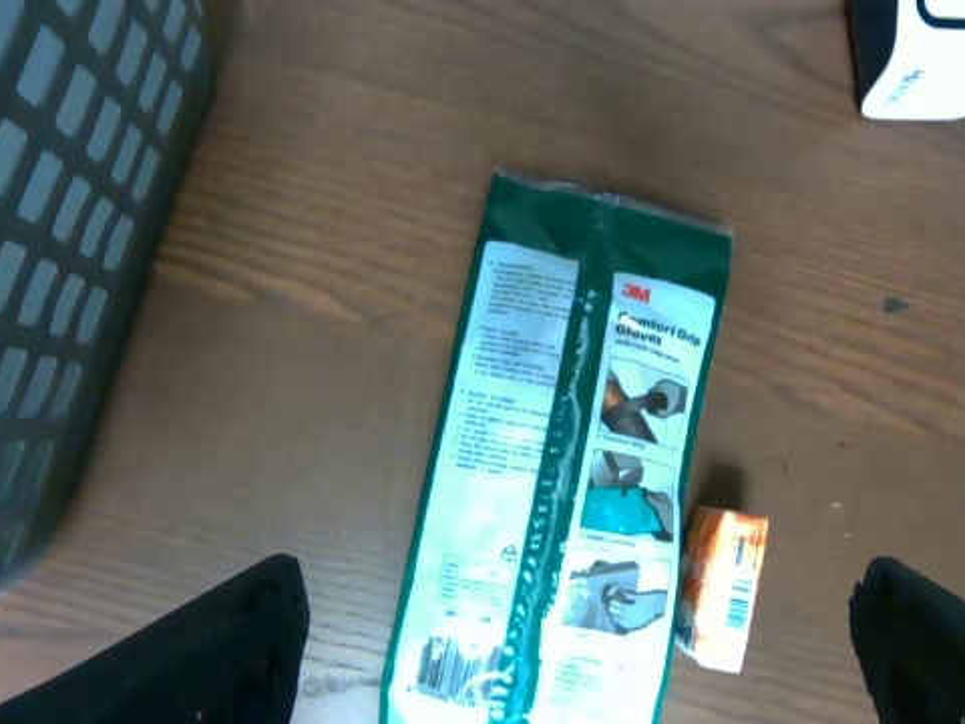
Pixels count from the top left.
(1) Give the horizontal offset in the image from the fingertips to the small orange box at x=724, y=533. I need it in cm. No need to be exact.
Solution: For the fingers to line up with the small orange box, the hand should shift 7 centimetres right.
(2) Along the direction of approach, how far does the green glove package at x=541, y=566 lie ahead of the tips? I need it in cm. No need to be exact.
Solution: The green glove package lies ahead of the gripper tips, along the gripper axis, by 17 centimetres.
(3) Please report the distance between the lens and the small orange box. I need it in cm. No need to be exact.
Solution: In this image, the depth of the small orange box is roughly 32 centimetres.
